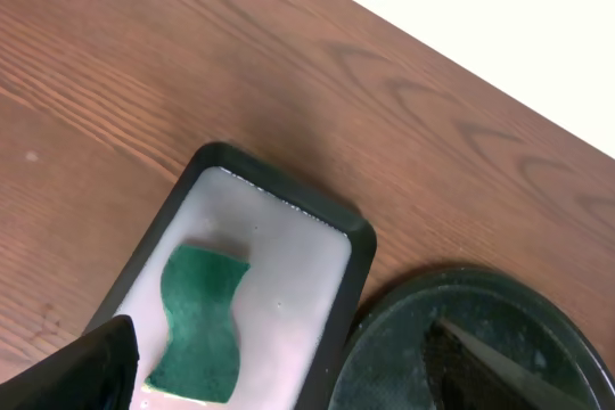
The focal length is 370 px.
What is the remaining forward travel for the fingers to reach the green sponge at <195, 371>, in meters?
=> 0.125 meters along the approach axis.
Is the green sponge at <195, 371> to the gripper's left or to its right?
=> Left, judging by the image.
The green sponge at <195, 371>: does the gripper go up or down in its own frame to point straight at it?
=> For pointing at the green sponge at <195, 371>, the required vertical shift in the end effector's frame is down.
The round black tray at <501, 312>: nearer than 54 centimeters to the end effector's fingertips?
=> yes
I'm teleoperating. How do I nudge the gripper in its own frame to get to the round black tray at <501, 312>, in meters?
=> You'd move 0.240 meters to the right, 0.207 meters down and 0.236 meters forward.
